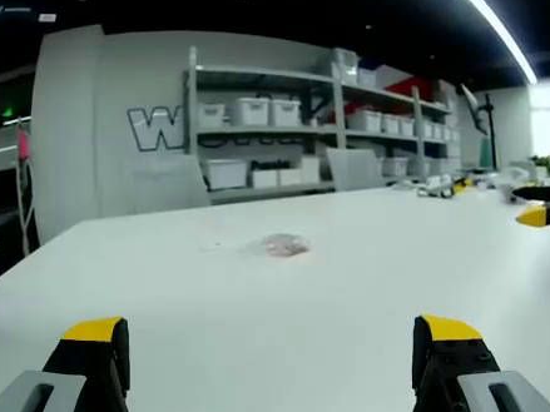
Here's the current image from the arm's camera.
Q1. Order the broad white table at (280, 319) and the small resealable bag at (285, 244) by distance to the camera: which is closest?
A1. The broad white table, I think.

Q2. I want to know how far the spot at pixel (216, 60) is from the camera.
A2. It's about 107.4 inches away.

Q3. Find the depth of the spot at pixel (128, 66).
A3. Looks like 89.6 inches.

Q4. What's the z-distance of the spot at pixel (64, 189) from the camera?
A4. Close to 77.2 inches.

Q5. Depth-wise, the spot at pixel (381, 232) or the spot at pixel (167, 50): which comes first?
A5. The nearer one is the spot at pixel (381, 232).

